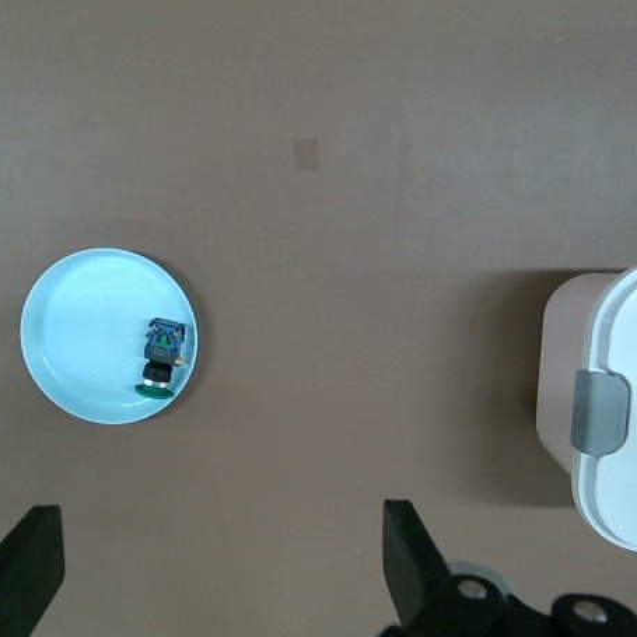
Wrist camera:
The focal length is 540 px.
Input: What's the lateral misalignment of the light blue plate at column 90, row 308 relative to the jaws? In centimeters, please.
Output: 16.9 to the left
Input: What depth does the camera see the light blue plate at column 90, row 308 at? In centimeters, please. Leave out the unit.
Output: 56.8
